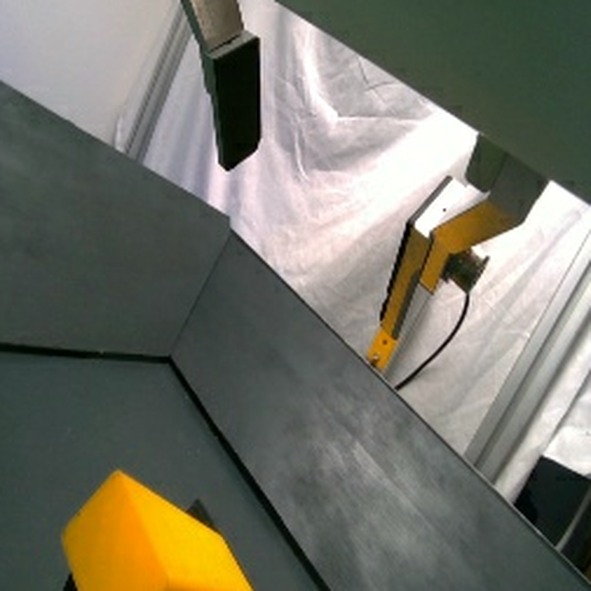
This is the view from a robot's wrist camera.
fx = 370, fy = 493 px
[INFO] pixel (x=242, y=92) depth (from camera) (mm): 137
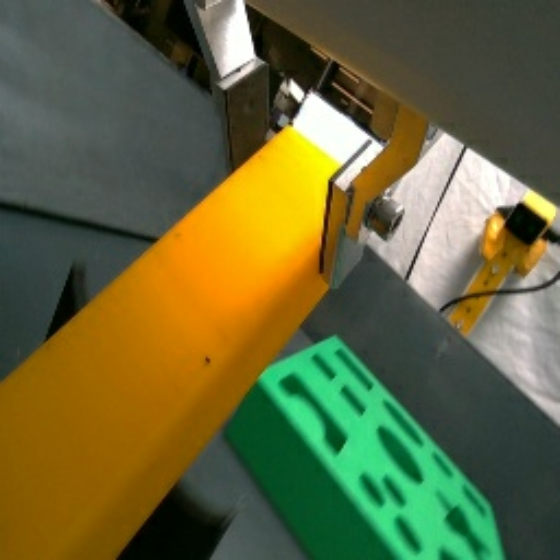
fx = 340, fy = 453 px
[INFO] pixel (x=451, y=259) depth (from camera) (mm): 577
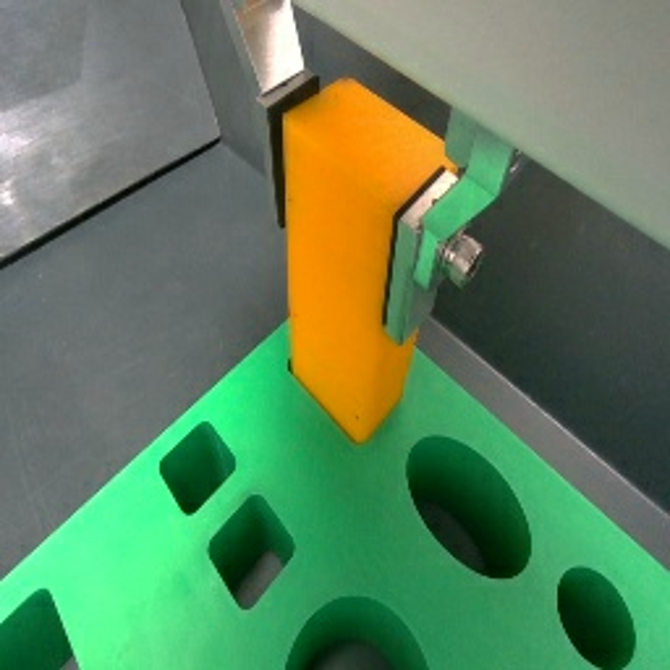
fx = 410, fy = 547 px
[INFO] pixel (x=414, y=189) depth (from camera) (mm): 113
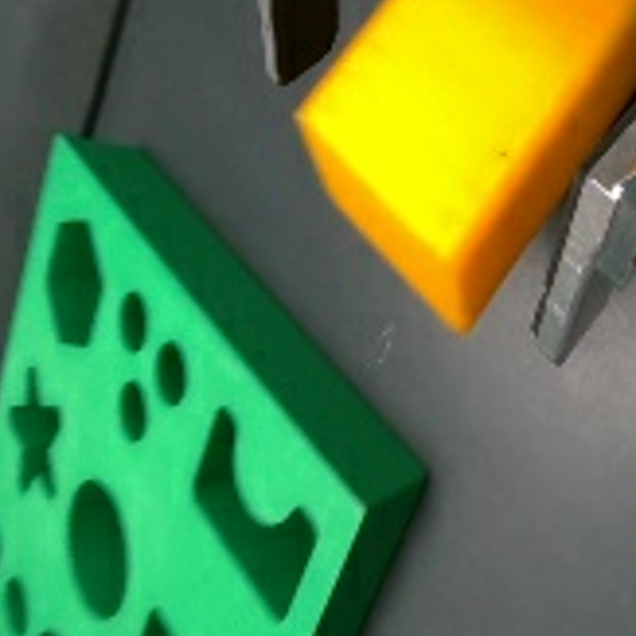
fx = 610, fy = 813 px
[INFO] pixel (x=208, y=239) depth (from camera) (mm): 321
